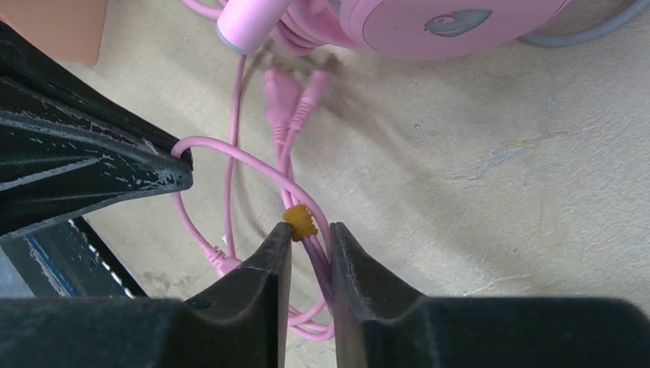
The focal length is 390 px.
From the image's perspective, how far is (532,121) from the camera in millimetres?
158

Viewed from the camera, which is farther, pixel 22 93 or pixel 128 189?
pixel 128 189

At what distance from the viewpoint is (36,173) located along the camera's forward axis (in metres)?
0.13

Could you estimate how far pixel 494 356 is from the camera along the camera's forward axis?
0.102 feet

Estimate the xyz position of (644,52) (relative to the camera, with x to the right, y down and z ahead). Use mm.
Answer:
(111, -46, 138)

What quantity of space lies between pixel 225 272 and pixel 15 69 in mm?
156

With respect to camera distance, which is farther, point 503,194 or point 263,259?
point 503,194

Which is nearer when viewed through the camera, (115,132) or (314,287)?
(115,132)

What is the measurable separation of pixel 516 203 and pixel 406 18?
99 mm

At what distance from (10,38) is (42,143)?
0.03 metres

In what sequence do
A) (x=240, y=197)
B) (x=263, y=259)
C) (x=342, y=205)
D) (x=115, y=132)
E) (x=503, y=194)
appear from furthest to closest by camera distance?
(x=240, y=197) > (x=342, y=205) > (x=503, y=194) > (x=115, y=132) > (x=263, y=259)

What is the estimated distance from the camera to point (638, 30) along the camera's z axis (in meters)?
0.14

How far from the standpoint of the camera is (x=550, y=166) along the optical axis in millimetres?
157

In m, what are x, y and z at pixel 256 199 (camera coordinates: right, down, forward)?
(-0.041, 0.009, 0.231)

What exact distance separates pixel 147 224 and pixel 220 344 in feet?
0.87

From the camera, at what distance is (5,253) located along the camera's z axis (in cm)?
38.3

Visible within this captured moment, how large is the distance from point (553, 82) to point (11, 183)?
0.20 metres

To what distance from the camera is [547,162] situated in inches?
6.19

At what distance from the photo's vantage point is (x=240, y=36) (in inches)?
3.26

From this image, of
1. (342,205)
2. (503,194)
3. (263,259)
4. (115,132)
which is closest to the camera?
(263,259)

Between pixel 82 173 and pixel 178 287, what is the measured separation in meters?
0.16

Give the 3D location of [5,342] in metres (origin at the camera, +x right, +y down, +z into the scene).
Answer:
(-0.026, 0.013, 0.031)

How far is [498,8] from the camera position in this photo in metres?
0.10
